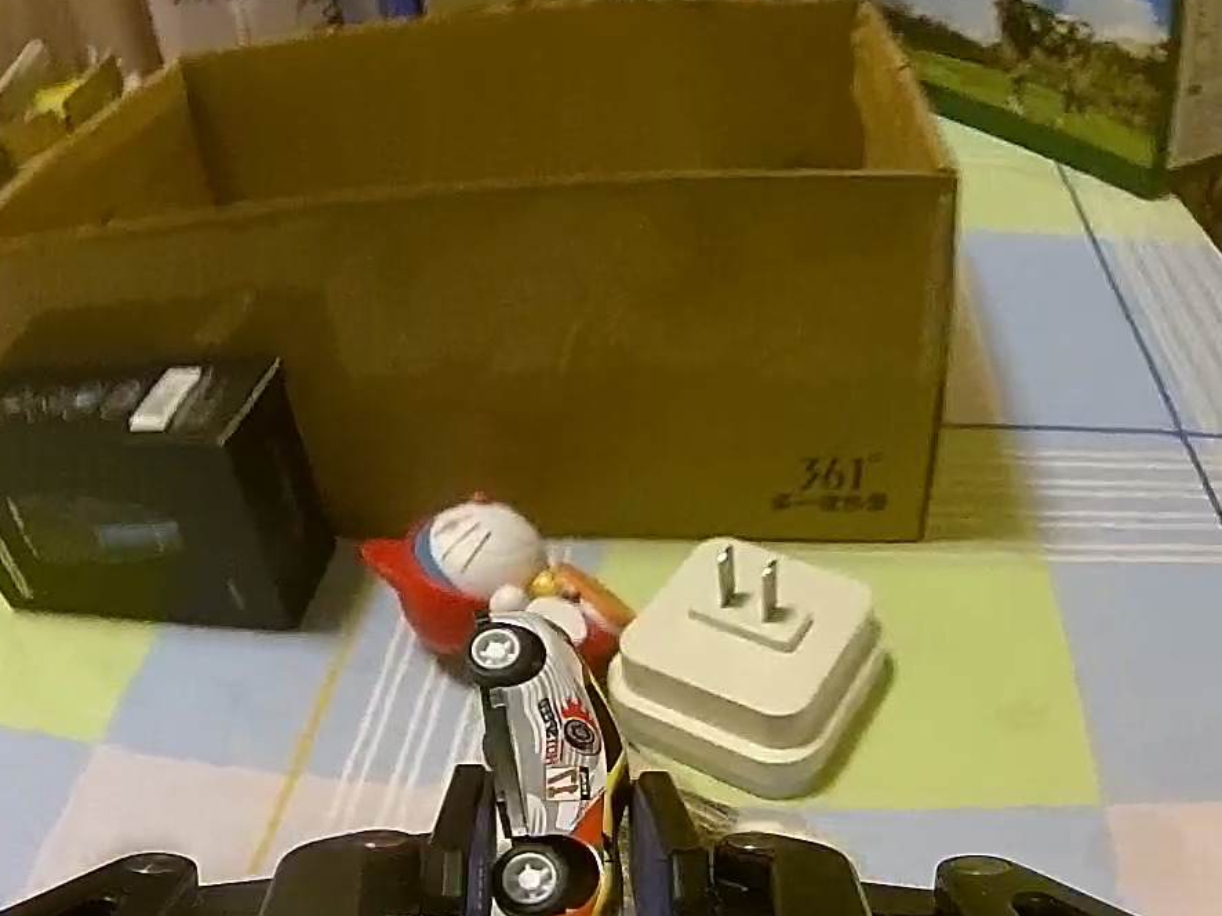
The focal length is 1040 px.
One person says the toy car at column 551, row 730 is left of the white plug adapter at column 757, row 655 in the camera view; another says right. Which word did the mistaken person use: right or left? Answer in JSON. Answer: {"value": "right"}
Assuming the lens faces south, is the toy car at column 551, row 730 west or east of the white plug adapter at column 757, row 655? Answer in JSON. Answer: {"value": "east"}
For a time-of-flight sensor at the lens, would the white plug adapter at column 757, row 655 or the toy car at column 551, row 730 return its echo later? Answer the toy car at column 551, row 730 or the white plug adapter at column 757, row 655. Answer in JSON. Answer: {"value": "the white plug adapter"}
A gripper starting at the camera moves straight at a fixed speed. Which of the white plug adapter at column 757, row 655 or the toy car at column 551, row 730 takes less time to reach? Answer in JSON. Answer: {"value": "the toy car"}
